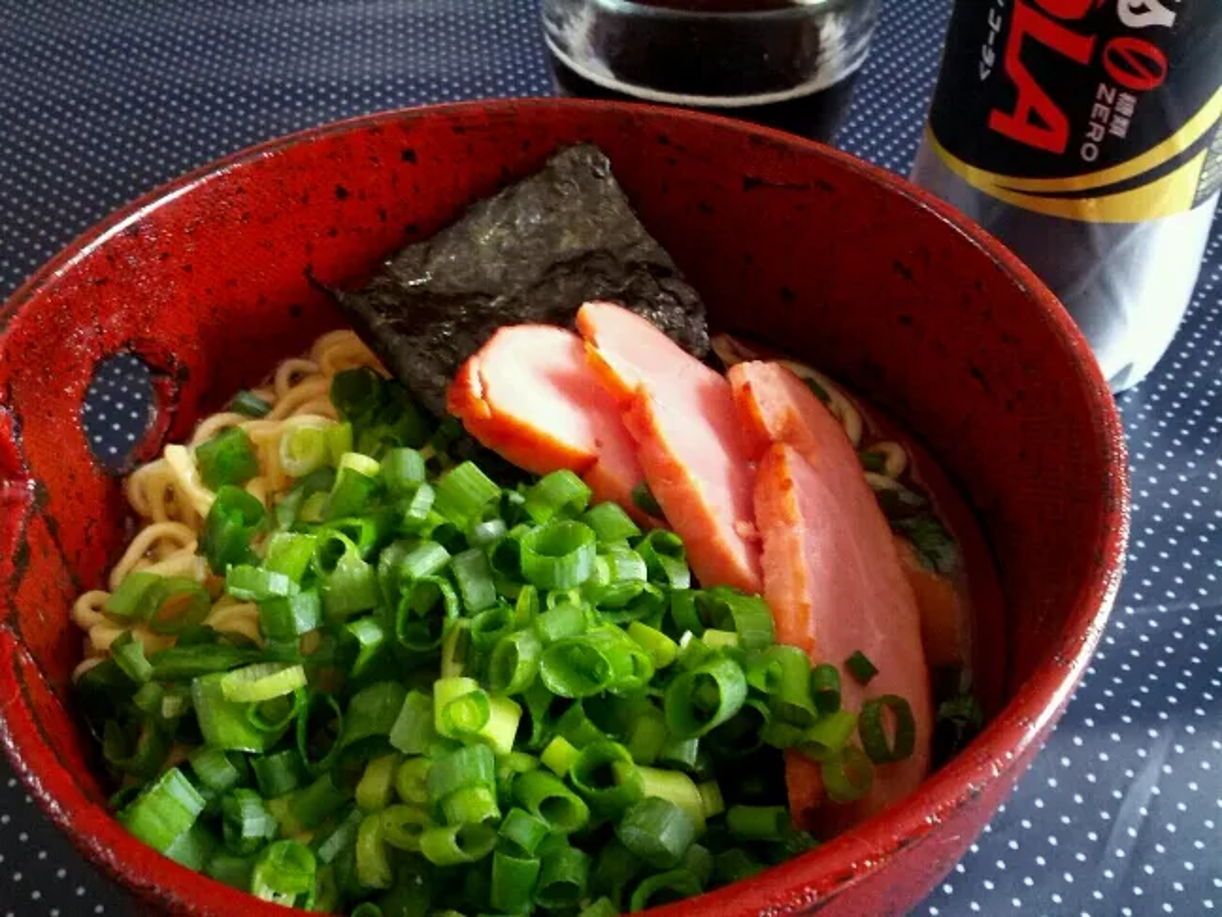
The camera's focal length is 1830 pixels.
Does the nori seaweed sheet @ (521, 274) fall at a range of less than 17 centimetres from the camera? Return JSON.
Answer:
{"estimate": false}
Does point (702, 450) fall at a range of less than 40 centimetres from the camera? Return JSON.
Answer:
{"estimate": true}
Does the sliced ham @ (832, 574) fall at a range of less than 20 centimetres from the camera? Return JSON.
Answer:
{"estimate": false}
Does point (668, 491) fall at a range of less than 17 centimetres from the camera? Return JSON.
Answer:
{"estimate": false}
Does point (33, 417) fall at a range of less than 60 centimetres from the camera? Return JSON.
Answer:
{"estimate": true}
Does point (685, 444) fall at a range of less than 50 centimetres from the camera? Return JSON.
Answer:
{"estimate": true}
